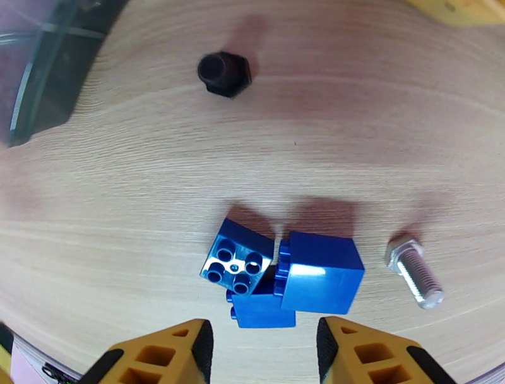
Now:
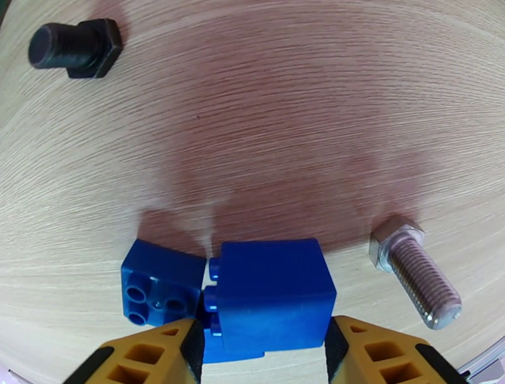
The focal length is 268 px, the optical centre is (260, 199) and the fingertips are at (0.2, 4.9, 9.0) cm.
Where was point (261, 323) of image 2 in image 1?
[311, 287]
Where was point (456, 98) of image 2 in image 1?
[460, 158]
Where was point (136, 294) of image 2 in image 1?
[224, 256]
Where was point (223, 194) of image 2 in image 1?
[298, 197]
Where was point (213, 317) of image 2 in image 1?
[276, 283]
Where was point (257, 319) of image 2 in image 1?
[310, 282]
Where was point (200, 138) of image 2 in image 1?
[293, 157]
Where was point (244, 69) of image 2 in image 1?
[330, 120]
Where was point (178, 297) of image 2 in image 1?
[256, 262]
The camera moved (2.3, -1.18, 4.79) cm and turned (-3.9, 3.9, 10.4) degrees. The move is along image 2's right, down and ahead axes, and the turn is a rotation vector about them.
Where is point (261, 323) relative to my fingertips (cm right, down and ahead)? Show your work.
Same point in image 1: (311, 287)
Lens distortion: too large to triangulate
Depth ≈ 8.1 cm
Right of the camera ≈ 0.0 cm
Down from the camera ≈ 4.1 cm
Offset = (right, down, depth) − fingertips = (0.0, 4.1, 8.1) − (0.2, 4.9, 9.0) = (-0.2, -0.8, -0.9) cm
Between the fingers? maybe
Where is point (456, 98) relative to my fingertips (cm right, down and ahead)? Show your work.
Same point in image 1: (460, 158)
Lens distortion: too large to triangulate
Depth ≈ 8.1 cm
Right of the camera ≈ 8.3 cm
Down from the camera ≈ -4.2 cm
Offset = (right, down, depth) − fingertips = (8.3, -4.2, 8.1) − (0.2, 4.9, 9.0) = (8.1, -9.1, -0.9) cm
Between the fingers? no
